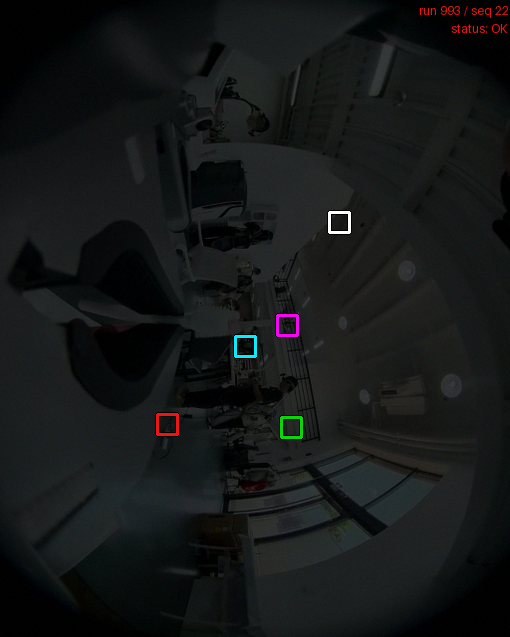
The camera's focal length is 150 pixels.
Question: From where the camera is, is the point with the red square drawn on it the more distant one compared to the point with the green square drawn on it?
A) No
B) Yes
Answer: A) No

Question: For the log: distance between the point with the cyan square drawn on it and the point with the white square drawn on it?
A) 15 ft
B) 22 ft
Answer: B) 22 ft

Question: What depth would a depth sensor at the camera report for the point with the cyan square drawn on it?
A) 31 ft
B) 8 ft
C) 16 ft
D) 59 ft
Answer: C) 16 ft

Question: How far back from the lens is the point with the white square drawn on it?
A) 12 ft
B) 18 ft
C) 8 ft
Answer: B) 18 ft

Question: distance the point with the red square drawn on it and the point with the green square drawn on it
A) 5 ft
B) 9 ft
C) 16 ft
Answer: C) 16 ft

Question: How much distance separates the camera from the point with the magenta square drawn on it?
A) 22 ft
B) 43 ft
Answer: A) 22 ft

